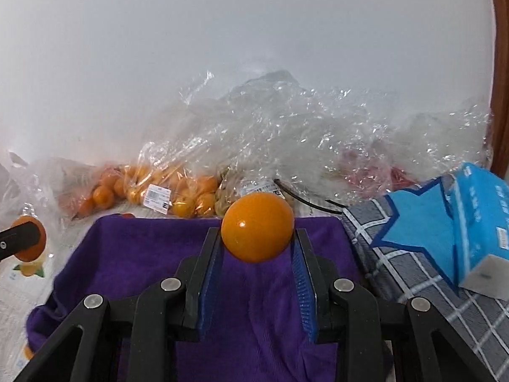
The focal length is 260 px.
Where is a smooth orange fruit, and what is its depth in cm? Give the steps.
Position in the image: (258, 226)
Endpoints: (221, 227), (293, 227)
Span in the image = 293 - 221 = 72 px
Actual span ≈ 3.1 cm
Depth = focal length · actual span / span in the image = 260 · 3.1 / 72 = 11.2 cm
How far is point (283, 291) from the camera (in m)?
0.240
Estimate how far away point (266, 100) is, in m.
0.382
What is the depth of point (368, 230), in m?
0.240
